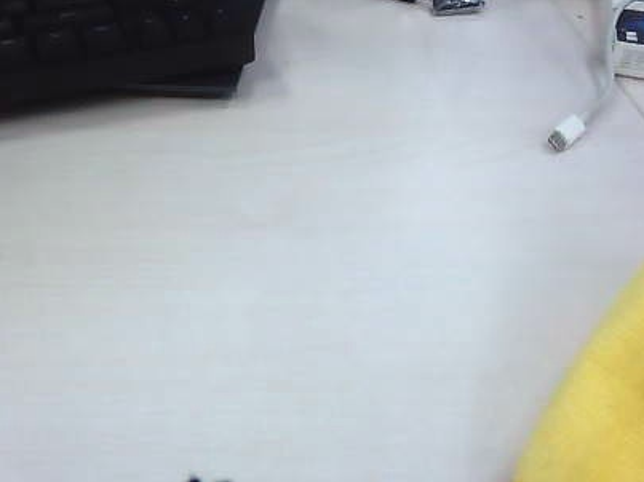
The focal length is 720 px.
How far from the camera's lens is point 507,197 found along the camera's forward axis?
0.354 meters

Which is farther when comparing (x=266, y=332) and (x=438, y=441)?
(x=266, y=332)

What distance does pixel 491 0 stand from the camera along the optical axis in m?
0.541

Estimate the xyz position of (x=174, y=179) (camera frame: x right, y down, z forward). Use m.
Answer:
(-0.072, -0.030, 0.349)

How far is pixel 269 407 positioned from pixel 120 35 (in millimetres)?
226

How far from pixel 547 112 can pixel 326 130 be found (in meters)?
0.129

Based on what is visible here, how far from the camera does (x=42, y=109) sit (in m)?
0.391

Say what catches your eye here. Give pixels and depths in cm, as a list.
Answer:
- white connector (569, 131): 38.7 cm

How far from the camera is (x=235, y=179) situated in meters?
0.352

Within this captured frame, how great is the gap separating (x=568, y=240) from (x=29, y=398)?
233 millimetres

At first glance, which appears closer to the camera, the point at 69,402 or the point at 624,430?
the point at 624,430

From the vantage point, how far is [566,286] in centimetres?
30.9

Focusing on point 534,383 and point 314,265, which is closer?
point 534,383

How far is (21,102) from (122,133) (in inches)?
2.62

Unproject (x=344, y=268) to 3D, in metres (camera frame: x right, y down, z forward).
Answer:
(0.009, 0.012, 0.308)

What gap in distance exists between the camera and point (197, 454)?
0.779 ft

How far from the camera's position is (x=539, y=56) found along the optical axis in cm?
47.3

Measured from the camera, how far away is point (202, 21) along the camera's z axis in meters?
0.397
